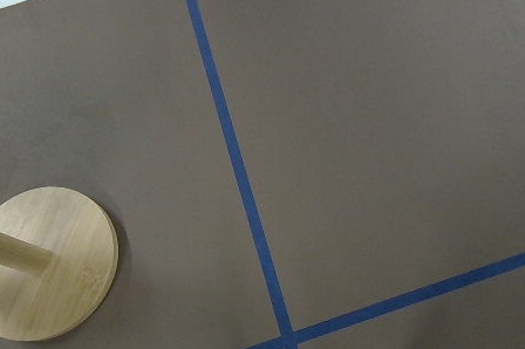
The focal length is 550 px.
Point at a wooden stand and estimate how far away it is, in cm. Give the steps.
Position in the image: (41, 261)
Edge pixels: (41, 189), (41, 339)
Size in the image = 339 - 189 = 150 px
True size ≈ 12.5 cm
Distance from the camera = focal length × true size / size in the image = 550 × 12.5 / 150 = 45.8 cm
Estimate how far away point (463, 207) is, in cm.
45.8
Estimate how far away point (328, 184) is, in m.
0.471
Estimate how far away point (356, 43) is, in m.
0.513
